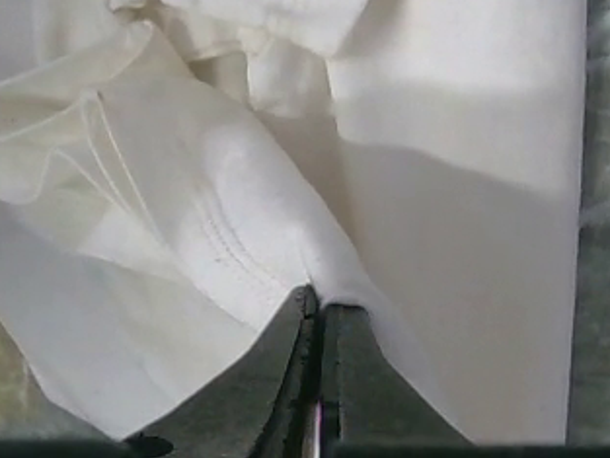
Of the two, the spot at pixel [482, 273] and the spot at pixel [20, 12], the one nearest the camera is the spot at pixel [482, 273].
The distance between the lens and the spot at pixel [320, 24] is 0.182 metres.
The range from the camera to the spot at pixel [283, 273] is 0.163 metres.
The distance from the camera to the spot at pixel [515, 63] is 0.162 metres.
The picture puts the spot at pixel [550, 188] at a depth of 0.170 metres.
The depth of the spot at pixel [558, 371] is 0.189 metres.
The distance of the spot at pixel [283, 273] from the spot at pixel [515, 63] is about 0.067 metres.
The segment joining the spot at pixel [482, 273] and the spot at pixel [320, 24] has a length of 0.074 metres.
